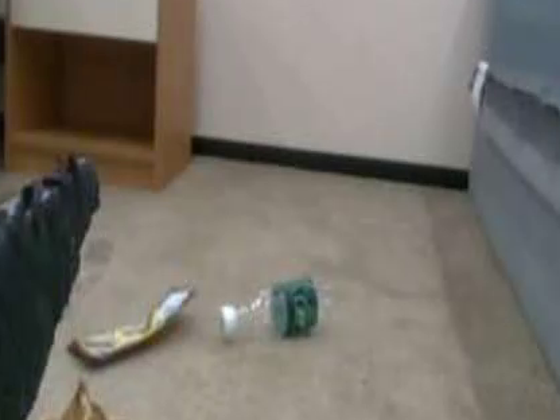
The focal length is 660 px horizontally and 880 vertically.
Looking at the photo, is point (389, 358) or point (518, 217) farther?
point (518, 217)

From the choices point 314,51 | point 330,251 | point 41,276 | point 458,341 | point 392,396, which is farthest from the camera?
point 314,51

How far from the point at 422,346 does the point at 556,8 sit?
1003 mm

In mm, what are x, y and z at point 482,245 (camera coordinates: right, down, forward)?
(468, 62, 1490)

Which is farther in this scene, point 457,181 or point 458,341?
point 457,181

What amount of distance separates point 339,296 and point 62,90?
110.8 centimetres

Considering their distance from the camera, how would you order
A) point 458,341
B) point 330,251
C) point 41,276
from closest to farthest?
point 41,276 → point 458,341 → point 330,251

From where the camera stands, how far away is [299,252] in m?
1.361

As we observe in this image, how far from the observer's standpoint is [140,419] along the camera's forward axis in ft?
2.651

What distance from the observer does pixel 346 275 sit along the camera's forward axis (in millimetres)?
1279

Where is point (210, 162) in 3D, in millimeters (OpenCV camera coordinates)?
(-202, -107, 1956)

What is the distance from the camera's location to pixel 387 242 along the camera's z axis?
1.458m

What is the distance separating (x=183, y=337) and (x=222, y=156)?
3.484 feet

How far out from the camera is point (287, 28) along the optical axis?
1938mm

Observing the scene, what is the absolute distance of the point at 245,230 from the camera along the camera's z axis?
4.753ft

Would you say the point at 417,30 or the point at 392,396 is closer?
the point at 392,396

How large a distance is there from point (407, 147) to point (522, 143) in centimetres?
82.7

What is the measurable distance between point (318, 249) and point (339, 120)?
0.635 meters

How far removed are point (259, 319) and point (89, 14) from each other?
2.822 ft

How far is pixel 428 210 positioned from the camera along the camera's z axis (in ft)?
5.638

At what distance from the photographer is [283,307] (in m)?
1.015

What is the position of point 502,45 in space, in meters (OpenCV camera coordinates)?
(0.602, -0.333, 1.729)

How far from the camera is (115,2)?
62.45 inches
